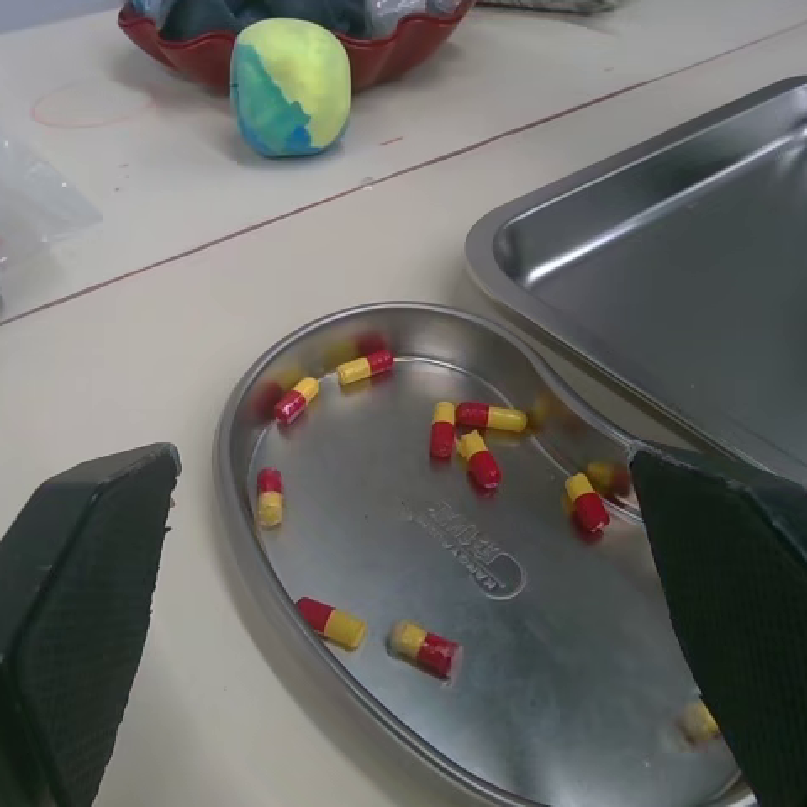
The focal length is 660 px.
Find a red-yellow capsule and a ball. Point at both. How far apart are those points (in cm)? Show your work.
Red-yellow capsule: pixel (295, 402), depth ≈ 22.4 cm
Ball: pixel (290, 88), depth ≈ 32.9 cm
Gap in the image plane ≈ 16.0 cm
Depth gap = 32.9 - 22.4 = 10.5 cm
Distance = sqrt(gap in the image plane^2 + depth gap^2) = sqrt(16.0^2 + 10.5^2) = 19.1 cm
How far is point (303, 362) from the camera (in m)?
0.232
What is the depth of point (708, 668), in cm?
7.9
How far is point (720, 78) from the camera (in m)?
0.423
